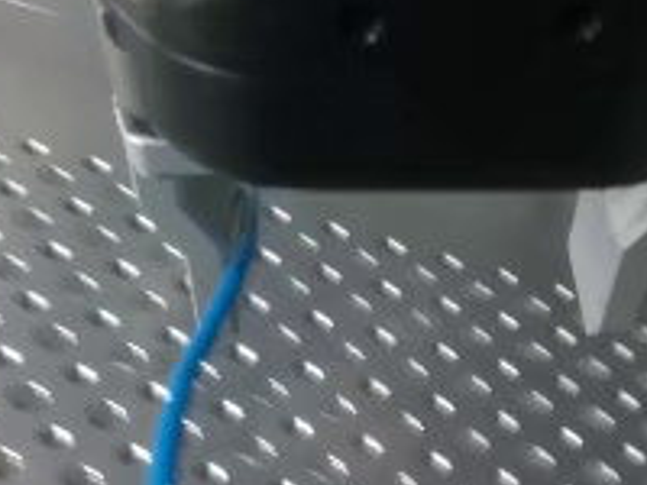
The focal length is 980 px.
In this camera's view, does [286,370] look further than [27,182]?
No

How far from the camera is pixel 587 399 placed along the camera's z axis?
0.982 feet

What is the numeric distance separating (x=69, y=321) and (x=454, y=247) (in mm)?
130

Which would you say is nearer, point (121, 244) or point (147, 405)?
point (147, 405)

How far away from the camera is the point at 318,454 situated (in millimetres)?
261

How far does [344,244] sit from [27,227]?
3.85 inches

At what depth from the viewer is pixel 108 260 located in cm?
29.0

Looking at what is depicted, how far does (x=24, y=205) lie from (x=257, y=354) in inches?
3.31

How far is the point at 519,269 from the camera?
0.331 metres

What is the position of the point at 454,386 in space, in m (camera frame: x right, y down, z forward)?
(0.039, 0.043, 0.290)

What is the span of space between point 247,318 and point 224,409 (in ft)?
0.101

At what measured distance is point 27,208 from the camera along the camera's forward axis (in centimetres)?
29.6

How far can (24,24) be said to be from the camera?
0.354m

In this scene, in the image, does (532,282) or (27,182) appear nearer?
(27,182)

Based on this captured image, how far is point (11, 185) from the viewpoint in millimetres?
302

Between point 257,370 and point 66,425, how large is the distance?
0.178 feet

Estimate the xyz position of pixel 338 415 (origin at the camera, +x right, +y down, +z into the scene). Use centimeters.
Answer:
(0.4, 4.9, 27.5)

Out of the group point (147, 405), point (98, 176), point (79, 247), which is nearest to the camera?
point (147, 405)

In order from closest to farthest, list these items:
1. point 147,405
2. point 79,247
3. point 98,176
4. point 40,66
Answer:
1. point 147,405
2. point 79,247
3. point 98,176
4. point 40,66

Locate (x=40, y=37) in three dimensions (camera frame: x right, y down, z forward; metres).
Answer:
(-0.100, -0.073, 0.352)

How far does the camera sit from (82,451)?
0.805ft

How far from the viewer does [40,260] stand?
28.3 centimetres

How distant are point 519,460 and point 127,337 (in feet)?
0.379
